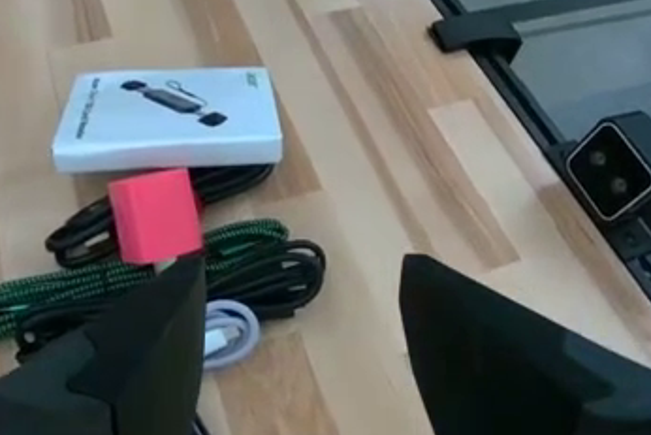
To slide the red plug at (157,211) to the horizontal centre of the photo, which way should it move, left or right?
right
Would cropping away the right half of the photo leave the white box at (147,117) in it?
yes
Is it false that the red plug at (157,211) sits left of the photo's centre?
no
